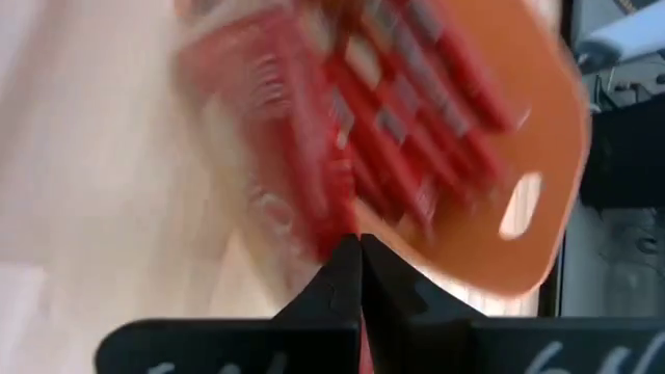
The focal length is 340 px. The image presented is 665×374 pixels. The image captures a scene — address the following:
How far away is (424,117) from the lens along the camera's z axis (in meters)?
0.209

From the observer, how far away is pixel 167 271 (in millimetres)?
205

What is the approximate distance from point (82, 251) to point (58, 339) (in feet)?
0.153

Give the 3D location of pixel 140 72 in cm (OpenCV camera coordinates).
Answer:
(-12.2, -7.5, 21.4)

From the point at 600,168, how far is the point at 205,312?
233.3 centimetres

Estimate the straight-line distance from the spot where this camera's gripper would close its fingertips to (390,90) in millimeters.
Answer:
123

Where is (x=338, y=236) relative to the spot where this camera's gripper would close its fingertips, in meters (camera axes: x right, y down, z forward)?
(-0.008, -0.001, 0.010)

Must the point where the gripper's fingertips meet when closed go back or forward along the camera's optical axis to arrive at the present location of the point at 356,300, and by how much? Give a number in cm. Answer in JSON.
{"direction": "back", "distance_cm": 4.6}

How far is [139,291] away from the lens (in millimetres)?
197

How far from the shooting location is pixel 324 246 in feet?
0.395

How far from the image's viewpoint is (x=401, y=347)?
2.47 inches

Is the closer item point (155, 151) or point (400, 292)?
point (400, 292)

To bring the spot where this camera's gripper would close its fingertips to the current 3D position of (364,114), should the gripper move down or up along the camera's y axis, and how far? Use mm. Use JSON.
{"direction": "up", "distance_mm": 63}

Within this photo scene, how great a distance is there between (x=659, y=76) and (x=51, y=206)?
3.581 meters

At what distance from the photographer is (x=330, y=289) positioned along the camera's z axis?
0.222ft

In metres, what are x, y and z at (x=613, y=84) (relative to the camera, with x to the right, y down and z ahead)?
(1.944, -0.714, 2.284)

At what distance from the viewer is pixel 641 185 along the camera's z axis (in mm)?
1770

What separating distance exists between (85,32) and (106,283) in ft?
0.491

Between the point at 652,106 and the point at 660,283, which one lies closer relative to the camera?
the point at 652,106

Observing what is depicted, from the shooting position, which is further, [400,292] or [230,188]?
[230,188]

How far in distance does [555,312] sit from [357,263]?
1.410 feet

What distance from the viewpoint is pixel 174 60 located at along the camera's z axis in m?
0.223

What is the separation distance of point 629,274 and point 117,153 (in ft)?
9.729

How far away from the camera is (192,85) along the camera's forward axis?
223 mm

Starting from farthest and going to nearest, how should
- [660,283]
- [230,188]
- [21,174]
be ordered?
[660,283] > [230,188] > [21,174]

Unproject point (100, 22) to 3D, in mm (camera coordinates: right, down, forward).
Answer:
(-142, -102, 204)

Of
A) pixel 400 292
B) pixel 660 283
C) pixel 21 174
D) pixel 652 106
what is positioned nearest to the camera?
pixel 400 292
